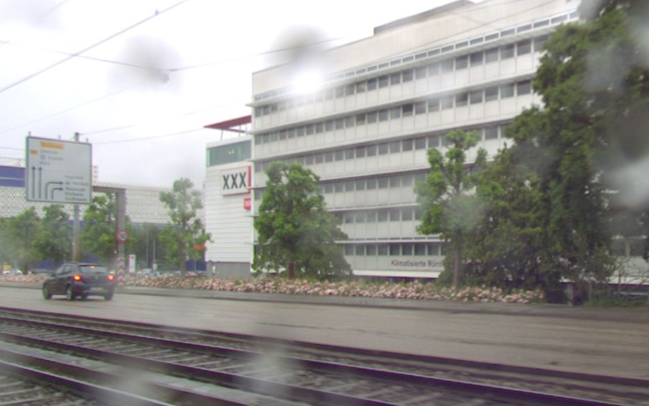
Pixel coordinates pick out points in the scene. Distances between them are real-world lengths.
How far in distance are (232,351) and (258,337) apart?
1.30 meters

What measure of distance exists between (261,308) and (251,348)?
1188cm

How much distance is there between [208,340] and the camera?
14.5 m

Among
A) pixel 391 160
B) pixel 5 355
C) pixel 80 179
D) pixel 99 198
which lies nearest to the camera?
pixel 5 355

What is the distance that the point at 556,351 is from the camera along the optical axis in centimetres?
1095

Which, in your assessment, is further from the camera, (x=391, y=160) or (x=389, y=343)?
(x=391, y=160)

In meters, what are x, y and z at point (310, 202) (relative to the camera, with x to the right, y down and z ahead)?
(-0.57, -0.02, 36.51)

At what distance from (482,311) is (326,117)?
198 ft

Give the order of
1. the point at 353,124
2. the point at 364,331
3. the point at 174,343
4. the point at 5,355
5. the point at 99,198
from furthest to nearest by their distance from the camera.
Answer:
the point at 353,124 → the point at 99,198 → the point at 364,331 → the point at 174,343 → the point at 5,355

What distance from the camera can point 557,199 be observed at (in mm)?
23638

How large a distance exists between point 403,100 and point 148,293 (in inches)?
1530

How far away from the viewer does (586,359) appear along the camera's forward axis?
10.0 meters

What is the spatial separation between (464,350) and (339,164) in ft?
226

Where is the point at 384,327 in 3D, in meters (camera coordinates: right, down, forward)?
(1.43, 2.84, 16.77)

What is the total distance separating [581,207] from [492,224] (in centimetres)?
1947

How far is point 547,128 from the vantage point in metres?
21.7

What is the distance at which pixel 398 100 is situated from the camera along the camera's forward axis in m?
71.1

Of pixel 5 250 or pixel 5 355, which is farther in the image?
pixel 5 250

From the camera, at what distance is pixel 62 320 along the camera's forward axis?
20.0 meters

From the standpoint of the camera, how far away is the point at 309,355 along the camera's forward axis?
11822 mm

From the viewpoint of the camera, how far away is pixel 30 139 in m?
42.2

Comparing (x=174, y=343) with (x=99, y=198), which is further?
(x=99, y=198)

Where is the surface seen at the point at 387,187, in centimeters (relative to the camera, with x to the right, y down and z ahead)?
(662, -159, 7348)
